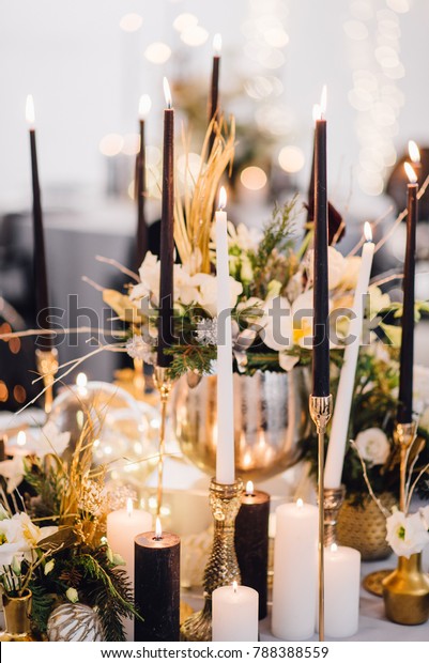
which is bigger between the candle holder base at pixel (217, 558) and the tall black taper candle at pixel (320, 266) tall black taper candle
Who is nearer to the camera, the candle holder base at pixel (217, 558) or the ribbed gold vase at pixel (365, 526)? candle holder base
what depth is the tall black taper candle at pixel (320, 266) at
Answer in mm. Number only. 1047
